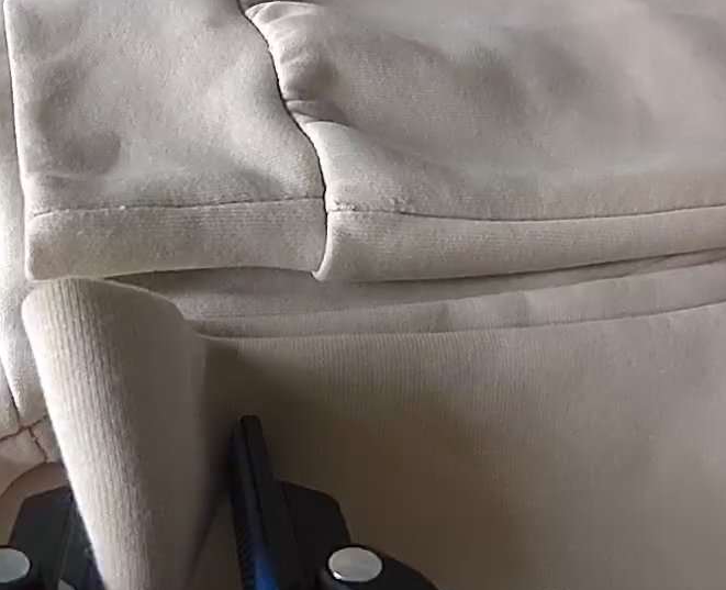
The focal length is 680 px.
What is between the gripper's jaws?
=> A ribbed, cream-coloured section of fabric is between the jaws.
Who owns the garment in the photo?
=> The photo can't show who owns it.
What's the camera depth reading for the large cream zip hoodie near (558, 103)?
=> Around 19.0 cm
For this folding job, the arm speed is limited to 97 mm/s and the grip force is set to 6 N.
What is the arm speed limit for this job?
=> 97 mm/s
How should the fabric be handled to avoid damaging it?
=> Grip gently, don't stretch the seams
